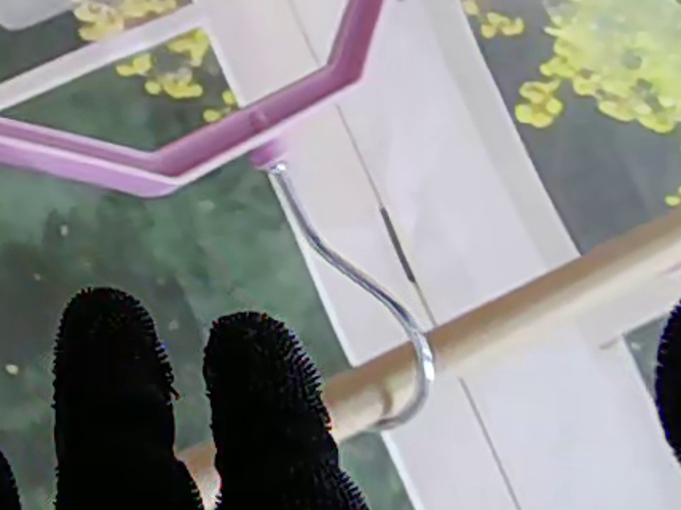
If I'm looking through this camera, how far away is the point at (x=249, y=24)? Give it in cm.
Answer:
44.6 cm.
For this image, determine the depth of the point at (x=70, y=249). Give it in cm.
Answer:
42.5 cm.
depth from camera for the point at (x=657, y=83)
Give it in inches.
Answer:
19.4 in.
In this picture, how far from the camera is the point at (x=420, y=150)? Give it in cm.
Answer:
46.1 cm.
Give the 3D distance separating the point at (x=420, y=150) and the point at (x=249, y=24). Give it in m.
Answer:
0.109 m.
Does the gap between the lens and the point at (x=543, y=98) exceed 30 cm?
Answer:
Yes.
